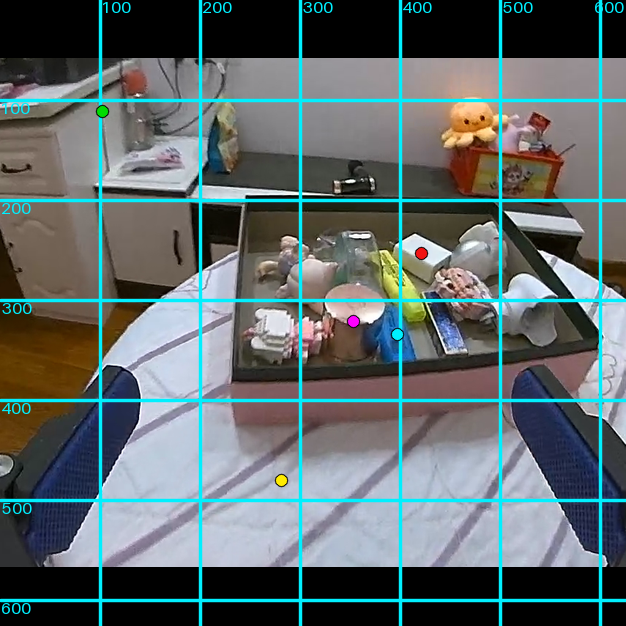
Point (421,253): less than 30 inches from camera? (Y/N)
Y
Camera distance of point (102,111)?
The depth of point (102,111) is 44.6 inches.
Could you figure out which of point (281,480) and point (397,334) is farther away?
Measured from the camera, the farther of point (281,480) and point (397,334) is point (397,334).
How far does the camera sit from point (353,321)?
Relative to the camera, point (353,321) sits at a depth of 12.5 inches.
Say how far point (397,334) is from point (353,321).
Point (397,334) and point (353,321) are 2.3 inches apart.
